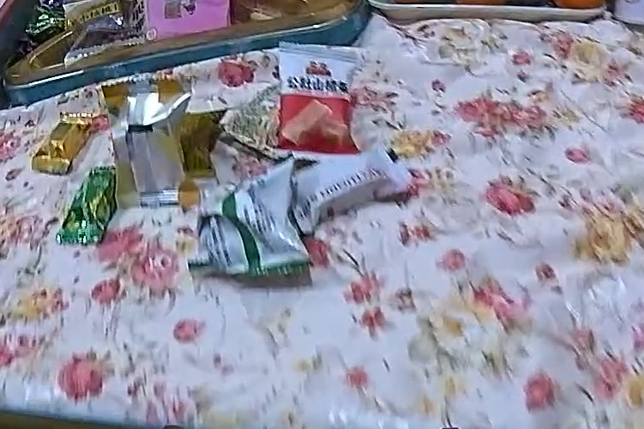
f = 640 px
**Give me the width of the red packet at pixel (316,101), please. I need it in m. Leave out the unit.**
0.04

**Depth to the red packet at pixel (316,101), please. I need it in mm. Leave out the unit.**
365

